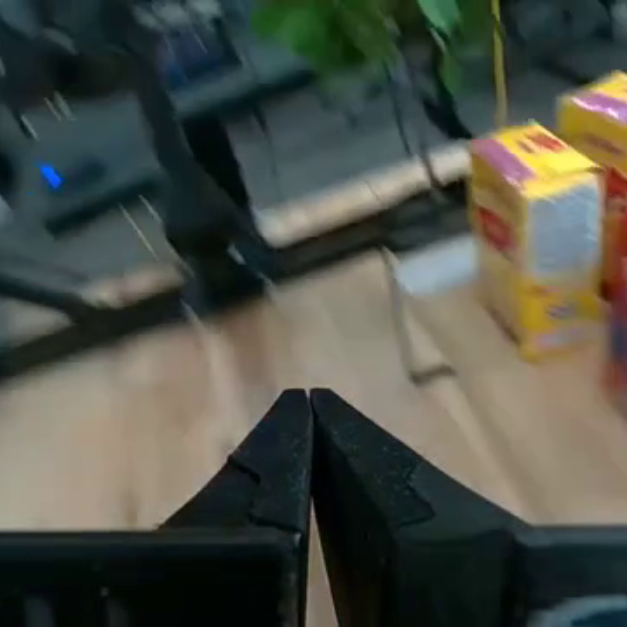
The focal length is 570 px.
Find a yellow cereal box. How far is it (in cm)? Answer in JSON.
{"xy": [533, 180], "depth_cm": 28.3}
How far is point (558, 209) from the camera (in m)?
0.285
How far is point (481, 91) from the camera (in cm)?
287.5
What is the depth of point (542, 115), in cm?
255.2
